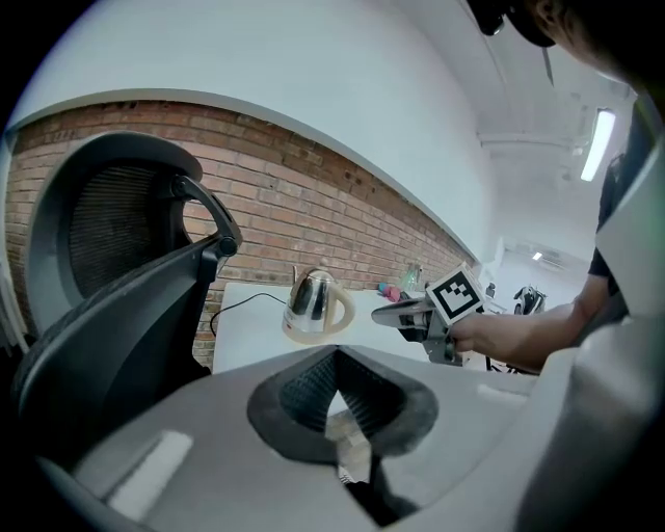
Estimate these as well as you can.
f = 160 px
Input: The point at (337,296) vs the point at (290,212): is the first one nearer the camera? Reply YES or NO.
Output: YES
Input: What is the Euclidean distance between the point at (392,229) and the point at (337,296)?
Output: I get 32 in.
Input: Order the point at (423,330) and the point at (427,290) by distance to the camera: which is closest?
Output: The point at (427,290) sits closer.
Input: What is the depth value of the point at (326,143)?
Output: Somewhere near 23 in.
